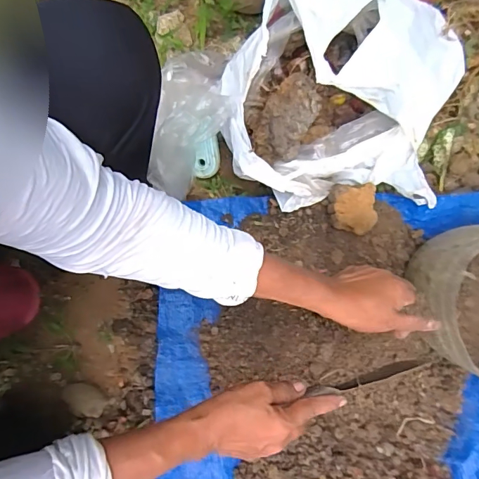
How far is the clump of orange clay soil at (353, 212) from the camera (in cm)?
61.4
